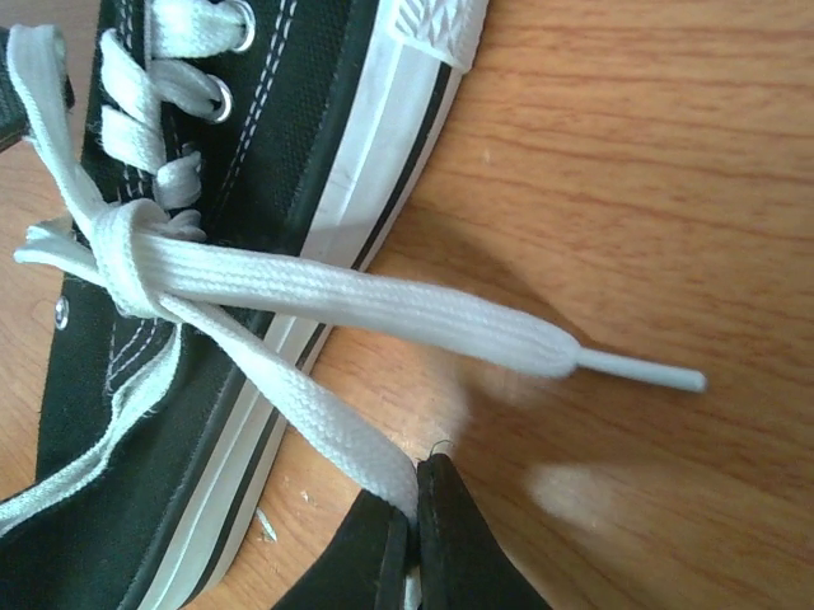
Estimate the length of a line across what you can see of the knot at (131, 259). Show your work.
True size ≈ 2.0 cm
Endpoints: (129, 202), (133, 316)
Size in the image = √((133 − 129)² + (316 − 202)²) = 114 px
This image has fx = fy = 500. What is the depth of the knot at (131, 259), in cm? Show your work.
Distance from the camera = focal length × true size ÷ size in the image = 500 × 2.0 ÷ 114 = 8.8 cm
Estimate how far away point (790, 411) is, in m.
0.07
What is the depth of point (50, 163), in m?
0.10
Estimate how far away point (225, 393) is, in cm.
10.2
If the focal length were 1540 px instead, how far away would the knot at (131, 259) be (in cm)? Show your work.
Distance from the camera = focal length × true size ÷ size in the image = 1540 × 2.0 ÷ 114 = 27.0 cm
